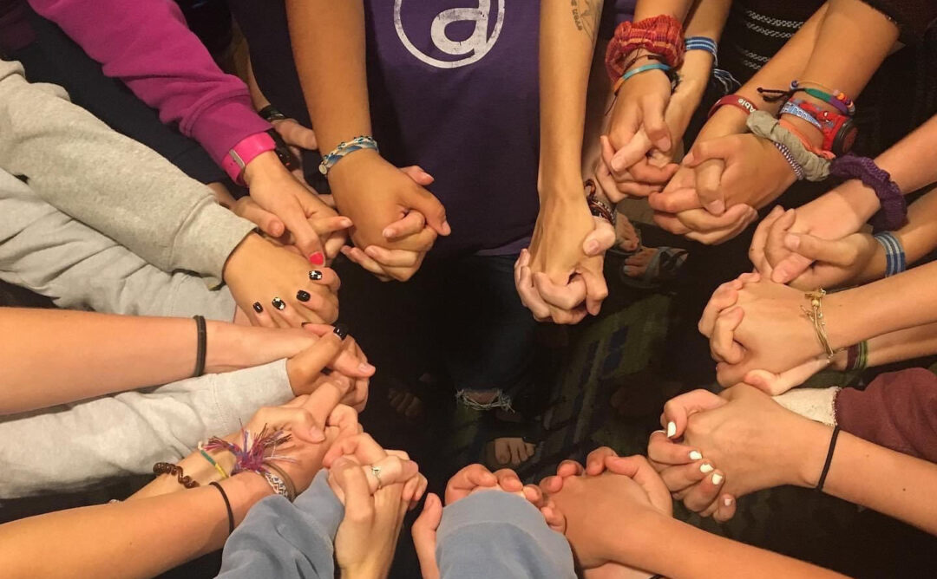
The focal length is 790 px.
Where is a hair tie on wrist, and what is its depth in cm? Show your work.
Position in the image: (828, 458)
Edge pixels: (820, 491), (838, 426)
Size in the image = √((838 − 820)² + (491 − 426)²) = 67 px
Real size ≈ 5.1 cm
Distance = focal length × real size ÷ size in the image = 790 × 5.1 ÷ 67 = 60.1 cm
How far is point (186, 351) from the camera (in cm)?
59.6
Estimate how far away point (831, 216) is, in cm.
64.3
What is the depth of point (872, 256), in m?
0.642
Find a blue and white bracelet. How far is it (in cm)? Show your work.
Position in the image: (346, 152)
Edge pixels: (318, 166), (373, 138)
Size in the image = √((373 − 318)² + (166 − 138)²) = 62 px
Real size ≈ 5.2 cm
Distance = focal length × real size ÷ size in the image = 790 × 5.2 ÷ 62 = 66.3 cm
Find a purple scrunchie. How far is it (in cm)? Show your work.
Position in the image: (881, 187)
Edge pixels: (844, 155), (905, 224)
Size in the image = √((905 − 844)² + (224 − 155)²) = 92 px
Real size ≈ 7.3 cm
Distance = focal length × real size ÷ size in the image = 790 × 7.3 ÷ 92 = 62.7 cm
